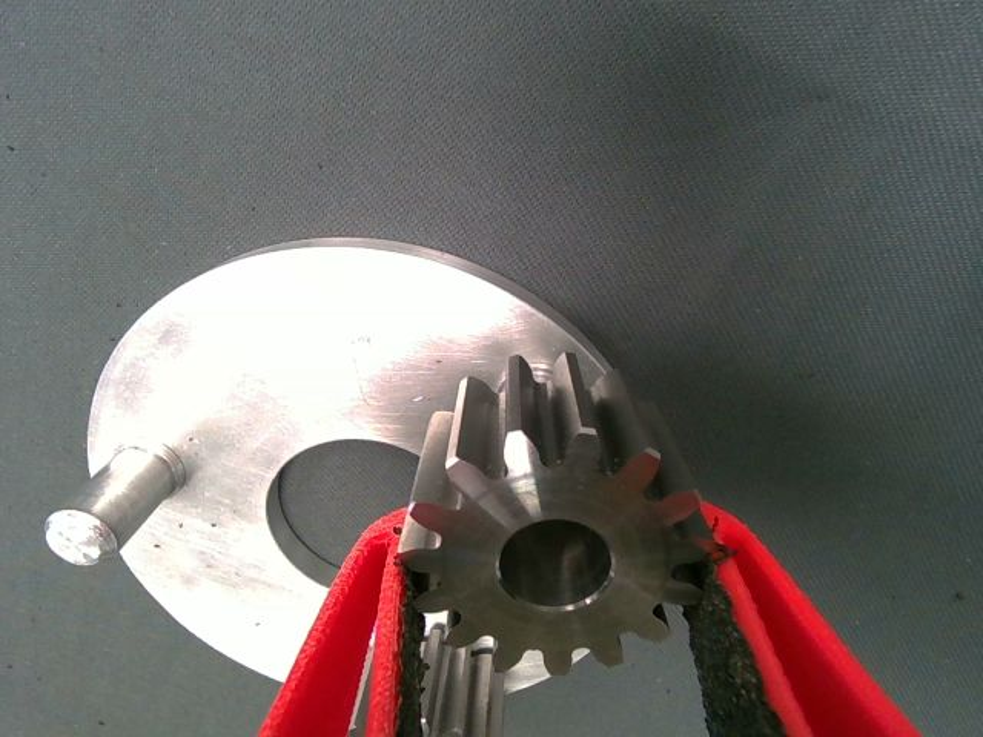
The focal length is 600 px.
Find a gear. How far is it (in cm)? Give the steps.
Pixel: (544, 536)
Endpoints: (456, 399), (619, 643)
Apparent size = √((619 - 456)² + (643 - 399)²) = 293 px
Actual size ≈ 4.2 cm
Distance = focal length · actual size / apparent size = 600 · 4.2 / 293 = 8.6 cm
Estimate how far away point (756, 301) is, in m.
0.128
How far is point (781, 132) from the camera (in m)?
0.114
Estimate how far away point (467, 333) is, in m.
0.126
